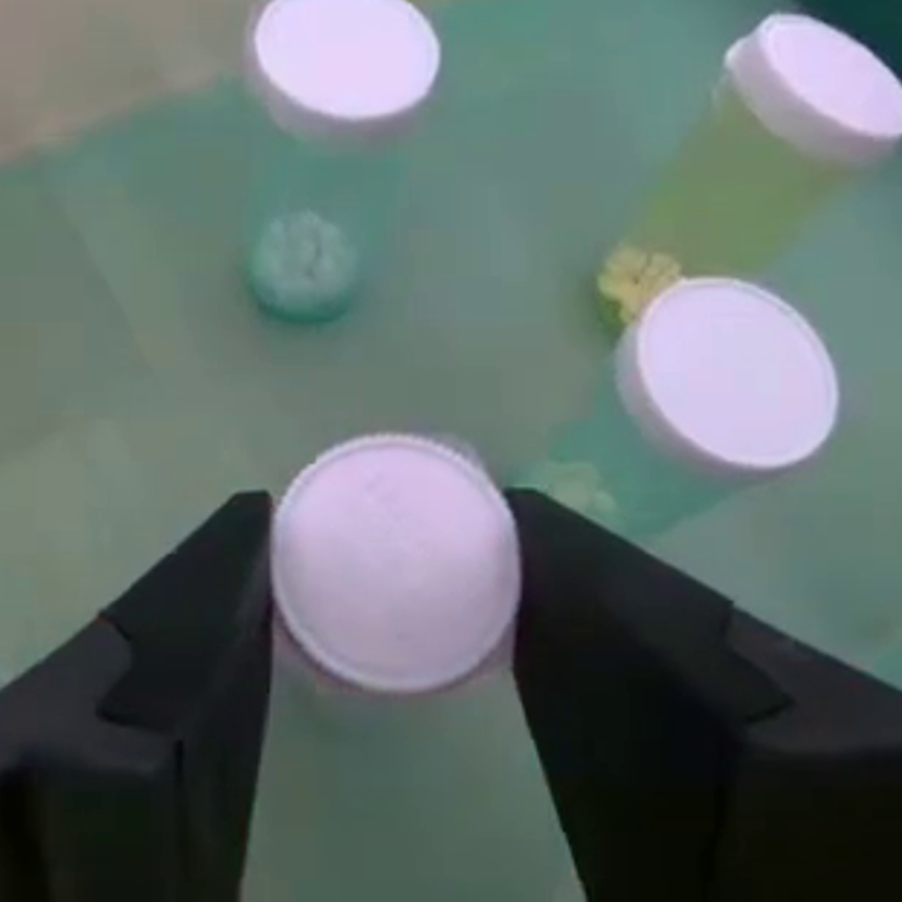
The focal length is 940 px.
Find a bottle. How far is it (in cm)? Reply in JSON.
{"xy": [810, 117], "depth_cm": 12.8}
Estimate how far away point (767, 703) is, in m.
0.06
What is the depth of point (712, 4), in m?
0.23
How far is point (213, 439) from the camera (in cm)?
16.5
